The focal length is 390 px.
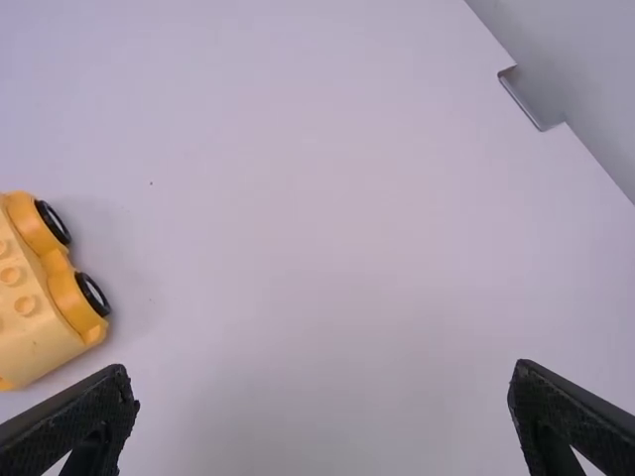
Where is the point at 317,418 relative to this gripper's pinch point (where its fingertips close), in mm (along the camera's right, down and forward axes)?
(-2, 63, 120)

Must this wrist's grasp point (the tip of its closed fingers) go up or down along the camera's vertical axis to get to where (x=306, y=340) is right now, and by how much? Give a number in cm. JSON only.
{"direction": "down", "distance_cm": 2.3}

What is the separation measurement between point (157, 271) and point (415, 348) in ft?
0.53

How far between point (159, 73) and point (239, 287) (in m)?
0.17

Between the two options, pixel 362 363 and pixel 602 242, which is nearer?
pixel 362 363

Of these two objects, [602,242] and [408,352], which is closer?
[408,352]

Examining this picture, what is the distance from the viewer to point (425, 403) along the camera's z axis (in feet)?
0.75

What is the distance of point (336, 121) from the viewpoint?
0.29 meters

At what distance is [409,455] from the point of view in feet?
0.71

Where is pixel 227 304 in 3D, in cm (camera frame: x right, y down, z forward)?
(-5.3, 3.6, 22.7)

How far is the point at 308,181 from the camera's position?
0.27 meters

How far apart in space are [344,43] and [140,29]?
156mm

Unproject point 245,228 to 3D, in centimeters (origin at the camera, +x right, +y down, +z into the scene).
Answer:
(-4.6, -0.9, 24.6)

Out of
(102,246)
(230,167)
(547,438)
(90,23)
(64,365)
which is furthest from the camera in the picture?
(90,23)

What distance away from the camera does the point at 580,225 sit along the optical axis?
29.3cm

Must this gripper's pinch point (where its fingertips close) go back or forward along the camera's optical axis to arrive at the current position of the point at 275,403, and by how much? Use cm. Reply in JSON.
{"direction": "forward", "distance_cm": 11.9}

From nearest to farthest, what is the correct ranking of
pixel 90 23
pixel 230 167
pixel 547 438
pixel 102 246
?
pixel 547 438
pixel 102 246
pixel 230 167
pixel 90 23

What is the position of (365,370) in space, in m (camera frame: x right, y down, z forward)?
(0.027, 0.075, 0.228)

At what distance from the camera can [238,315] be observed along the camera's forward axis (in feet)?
0.74

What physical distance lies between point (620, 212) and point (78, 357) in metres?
0.39

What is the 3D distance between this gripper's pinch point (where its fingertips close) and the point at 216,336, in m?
0.14

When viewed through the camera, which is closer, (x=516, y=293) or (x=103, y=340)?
(x=103, y=340)

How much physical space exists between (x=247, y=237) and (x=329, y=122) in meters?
0.11

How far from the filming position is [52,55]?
0.866 ft

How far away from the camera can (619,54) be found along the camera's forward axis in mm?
296

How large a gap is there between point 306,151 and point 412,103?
100 millimetres

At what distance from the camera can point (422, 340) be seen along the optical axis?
0.24 m
